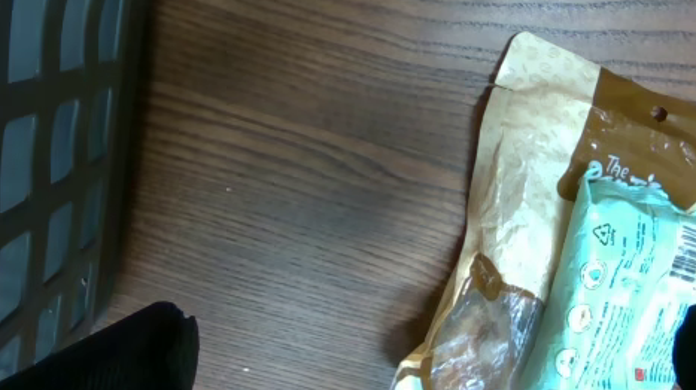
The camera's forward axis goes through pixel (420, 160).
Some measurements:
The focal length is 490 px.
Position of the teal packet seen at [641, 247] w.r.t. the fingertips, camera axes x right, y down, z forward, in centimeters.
(9.5, 0.4, 11.0)

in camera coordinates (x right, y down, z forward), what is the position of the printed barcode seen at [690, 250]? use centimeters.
(12.0, 4.0, 21.4)

